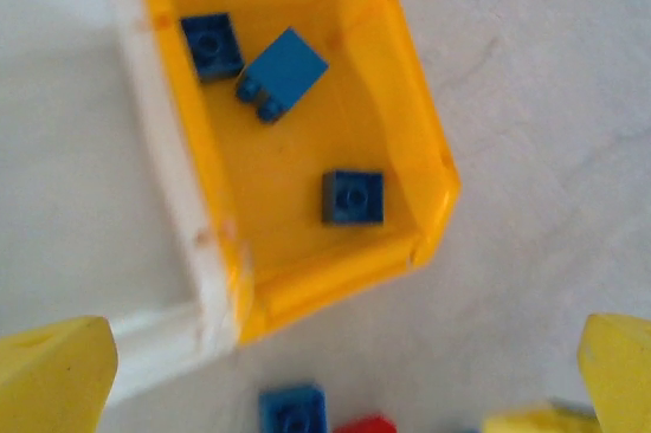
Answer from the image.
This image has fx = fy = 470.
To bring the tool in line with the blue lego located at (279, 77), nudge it left.
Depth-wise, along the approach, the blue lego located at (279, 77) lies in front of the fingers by 17.8 cm.
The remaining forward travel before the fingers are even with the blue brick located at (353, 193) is 16.8 cm.
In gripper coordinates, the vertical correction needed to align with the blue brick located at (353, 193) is 6.1 cm down.
